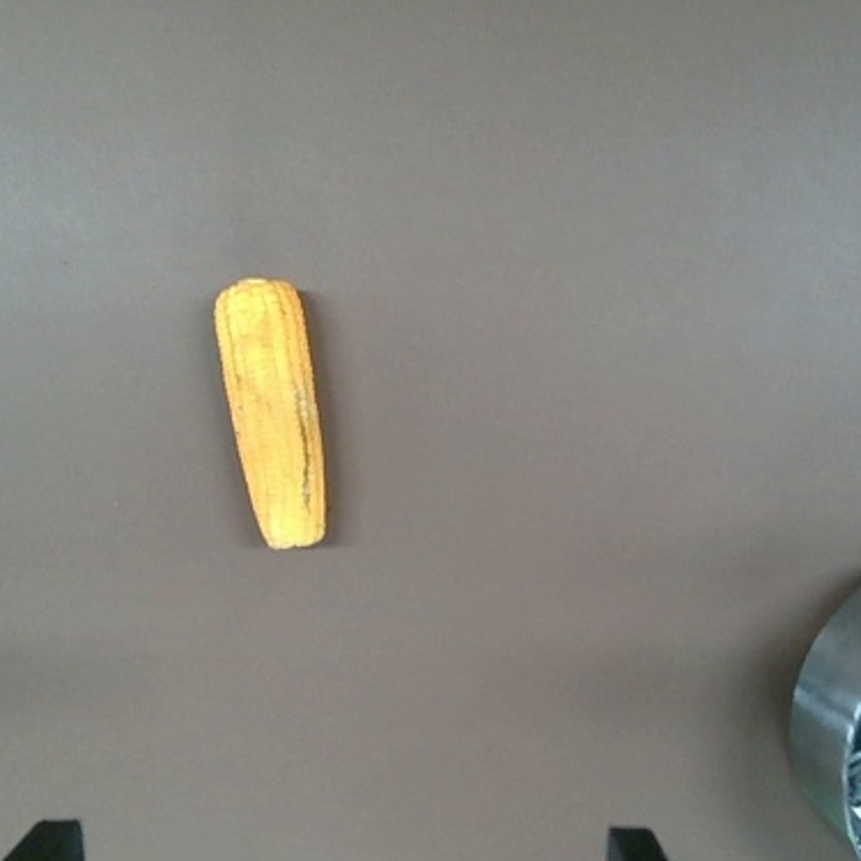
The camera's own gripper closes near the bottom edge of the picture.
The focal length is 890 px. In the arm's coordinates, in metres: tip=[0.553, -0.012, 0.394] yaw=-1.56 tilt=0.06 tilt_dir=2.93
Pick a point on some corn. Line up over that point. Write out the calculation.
Corn: pixel (272, 414)
Going straight down, the gripper lands at: (396, 510)
Gap right in the picture ≈ -0.067 m
Gap up in the picture ≈ 0.063 m
Picture right, in the arm's axes = (cos(yaw), sin(yaw)) = (cos(-1.56), sin(-1.56)) = (0.011, -1.000)
Picture up, in the arm's axes = (-sin(yaw), cos(yaw)) = (1.000, 0.011)
Move = gap right × picture right + gap up × picture up = -0.067 × (0.011, -1.000) + 0.063 × (1.000, 0.011) = (0.062, 0.068) m
Target = tip + move = (0.553, -0.012) + (0.062, 0.068) = (0.615, 0.056) m
Length of the move = √(0.062² + 0.068²) = 0.092 m
Lined up already (within 0.02 m)? 0.092 ≥ 0.02, so no
